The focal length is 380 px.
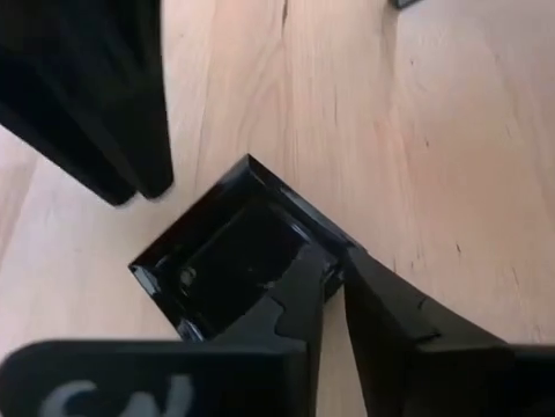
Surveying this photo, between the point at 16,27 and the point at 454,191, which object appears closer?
the point at 16,27

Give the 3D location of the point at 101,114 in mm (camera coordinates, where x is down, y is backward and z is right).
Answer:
(-25, -103, -47)

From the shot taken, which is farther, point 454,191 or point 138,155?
point 454,191

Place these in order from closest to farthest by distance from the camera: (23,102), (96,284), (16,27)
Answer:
1. (16,27)
2. (23,102)
3. (96,284)

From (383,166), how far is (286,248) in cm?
5.7

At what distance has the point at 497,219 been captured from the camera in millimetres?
138

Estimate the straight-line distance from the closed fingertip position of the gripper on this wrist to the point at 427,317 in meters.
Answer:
0.045

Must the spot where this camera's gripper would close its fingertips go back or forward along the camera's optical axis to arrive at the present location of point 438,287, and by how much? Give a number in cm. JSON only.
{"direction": "forward", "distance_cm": 2.4}

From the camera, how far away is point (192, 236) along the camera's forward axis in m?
0.145

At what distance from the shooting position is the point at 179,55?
22.1 cm

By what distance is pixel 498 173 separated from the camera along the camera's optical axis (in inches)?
5.75

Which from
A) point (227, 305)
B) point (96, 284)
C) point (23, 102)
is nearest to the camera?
point (23, 102)

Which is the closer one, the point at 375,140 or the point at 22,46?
the point at 22,46

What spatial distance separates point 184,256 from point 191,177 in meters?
0.048

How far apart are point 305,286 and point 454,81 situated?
0.463 ft

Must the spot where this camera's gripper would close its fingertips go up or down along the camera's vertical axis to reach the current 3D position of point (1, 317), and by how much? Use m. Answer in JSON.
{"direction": "down", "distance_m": 0.029}

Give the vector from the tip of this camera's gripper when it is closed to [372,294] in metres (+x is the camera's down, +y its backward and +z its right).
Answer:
(0.000, 0.029, 0.004)

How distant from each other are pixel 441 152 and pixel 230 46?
13.1 cm

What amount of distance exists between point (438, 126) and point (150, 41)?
119 millimetres

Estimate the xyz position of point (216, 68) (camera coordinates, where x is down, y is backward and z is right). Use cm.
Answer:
(-7.6, -20.9, -3.3)

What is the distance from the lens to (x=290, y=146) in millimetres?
175

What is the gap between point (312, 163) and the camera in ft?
0.552

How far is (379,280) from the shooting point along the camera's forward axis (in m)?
0.081

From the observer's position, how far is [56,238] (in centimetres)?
18.2

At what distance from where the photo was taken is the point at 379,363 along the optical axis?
77 millimetres

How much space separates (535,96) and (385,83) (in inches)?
2.57

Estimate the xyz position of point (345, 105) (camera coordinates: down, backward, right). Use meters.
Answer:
(-0.049, -0.178, 0.032)
